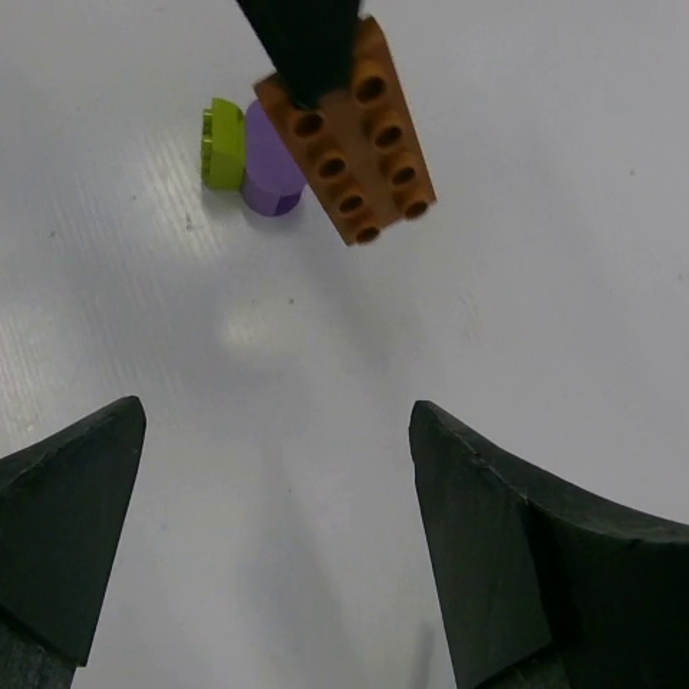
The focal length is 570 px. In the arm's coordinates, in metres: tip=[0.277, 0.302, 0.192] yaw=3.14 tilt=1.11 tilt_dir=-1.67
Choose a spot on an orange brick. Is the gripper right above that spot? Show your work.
Orange brick: pixel (355, 147)
Going straight down, the gripper lands at: (230, 442)
Gap right in the picture ≈ 0.017 m
Gap up in the picture ≈ 0.065 m
Picture right, in the arm's axes = (cos(yaw), sin(yaw)) = (cos(3.14), sin(3.14)) = (-1.000, 0.002)
Picture up, in the arm's axes = (-sin(yaw), cos(yaw)) = (-0.002, -1.000)
Move = gap right × picture right + gap up × picture up = 0.017 × (-1.000, 0.002) + 0.065 × (-0.002, -1.000) = (-0.017, -0.065) m
New position = tip + move = (0.277, 0.302) + (-0.017, -0.065) = (0.260, 0.237) m
Distance to move = √((-0.017)² + (-0.065)²) = 0.067 m
Lined up (within 0.02 m)? 0.067 ≥ 0.02, so no
